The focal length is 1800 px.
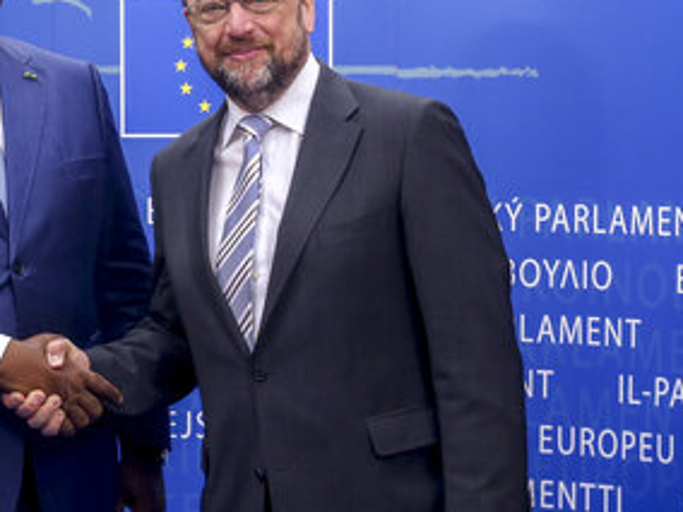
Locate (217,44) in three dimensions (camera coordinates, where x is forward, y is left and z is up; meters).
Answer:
(2.77, 0.19, 0.32)

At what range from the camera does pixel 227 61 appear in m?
2.77

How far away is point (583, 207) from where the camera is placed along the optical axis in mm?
4059

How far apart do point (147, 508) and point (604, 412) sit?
1.28 metres

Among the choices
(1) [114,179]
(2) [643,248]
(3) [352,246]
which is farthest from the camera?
(2) [643,248]

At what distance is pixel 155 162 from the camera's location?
295 centimetres

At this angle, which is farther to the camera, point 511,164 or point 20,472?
point 511,164

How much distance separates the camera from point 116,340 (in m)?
3.07

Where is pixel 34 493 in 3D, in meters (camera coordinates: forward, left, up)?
(2.94, 0.51, -0.39)

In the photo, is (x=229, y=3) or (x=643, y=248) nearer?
(x=229, y=3)

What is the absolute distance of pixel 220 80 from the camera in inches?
110

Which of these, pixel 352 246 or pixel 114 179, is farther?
pixel 114 179

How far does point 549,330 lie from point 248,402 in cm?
151

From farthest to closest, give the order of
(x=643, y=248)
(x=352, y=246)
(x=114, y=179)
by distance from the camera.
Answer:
(x=643, y=248), (x=114, y=179), (x=352, y=246)

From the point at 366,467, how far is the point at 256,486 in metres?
0.17

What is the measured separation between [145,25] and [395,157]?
160cm

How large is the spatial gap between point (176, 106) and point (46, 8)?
0.38 metres

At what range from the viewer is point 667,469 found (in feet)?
13.1

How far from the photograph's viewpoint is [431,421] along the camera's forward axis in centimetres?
271

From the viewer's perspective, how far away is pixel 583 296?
13.3 feet

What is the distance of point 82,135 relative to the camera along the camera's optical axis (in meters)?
3.09

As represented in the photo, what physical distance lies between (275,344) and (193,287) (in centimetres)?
18

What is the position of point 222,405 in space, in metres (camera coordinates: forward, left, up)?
(2.75, 0.18, -0.23)
